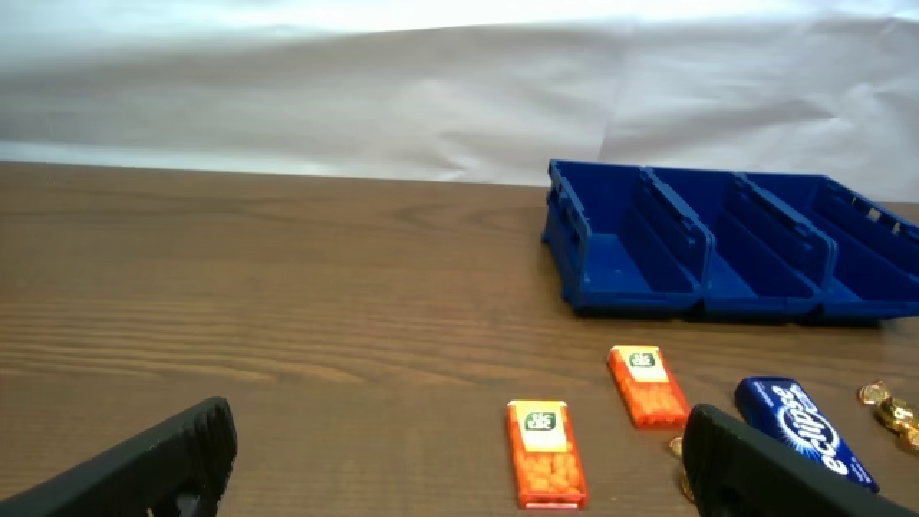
Report fingertip-to-blue pack near [777, 407] range. Report lengths in inches.
11 inches
